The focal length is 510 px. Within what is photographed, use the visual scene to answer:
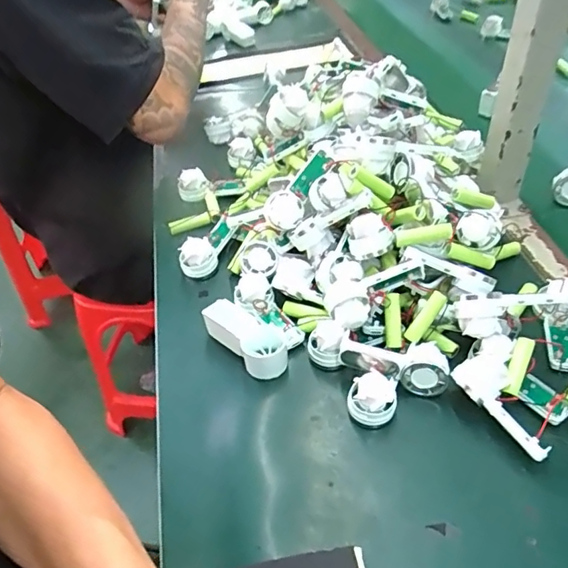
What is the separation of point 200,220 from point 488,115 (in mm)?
506

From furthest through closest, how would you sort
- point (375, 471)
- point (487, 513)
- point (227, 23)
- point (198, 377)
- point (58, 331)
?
1. point (58, 331)
2. point (227, 23)
3. point (198, 377)
4. point (375, 471)
5. point (487, 513)

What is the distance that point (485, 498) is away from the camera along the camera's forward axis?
37.0cm

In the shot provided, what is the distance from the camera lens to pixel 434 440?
1.359 feet

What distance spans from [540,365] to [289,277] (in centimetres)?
25.2

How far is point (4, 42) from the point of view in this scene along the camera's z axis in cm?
63.6

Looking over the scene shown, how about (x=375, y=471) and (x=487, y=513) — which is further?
(x=375, y=471)

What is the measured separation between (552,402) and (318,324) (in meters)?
0.207

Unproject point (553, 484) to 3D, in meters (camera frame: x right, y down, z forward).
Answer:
(0.205, 0.152, 0.374)

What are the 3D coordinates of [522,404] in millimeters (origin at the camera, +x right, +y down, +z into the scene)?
(199, 100, 417)

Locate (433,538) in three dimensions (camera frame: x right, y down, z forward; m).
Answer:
(0.107, 0.182, 0.352)

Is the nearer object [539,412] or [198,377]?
[539,412]

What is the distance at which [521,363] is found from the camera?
0.422 meters

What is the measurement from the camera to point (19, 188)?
0.862 m

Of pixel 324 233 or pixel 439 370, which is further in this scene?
pixel 324 233

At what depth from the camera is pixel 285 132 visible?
660mm

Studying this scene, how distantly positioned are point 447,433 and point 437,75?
906 mm

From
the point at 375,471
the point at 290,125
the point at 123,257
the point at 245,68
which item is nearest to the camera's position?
the point at 375,471

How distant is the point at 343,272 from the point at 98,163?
520 mm

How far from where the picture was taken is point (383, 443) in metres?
0.419

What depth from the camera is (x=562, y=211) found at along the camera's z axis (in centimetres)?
64.5

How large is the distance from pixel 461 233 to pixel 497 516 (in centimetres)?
26.4

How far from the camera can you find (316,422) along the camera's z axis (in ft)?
1.428
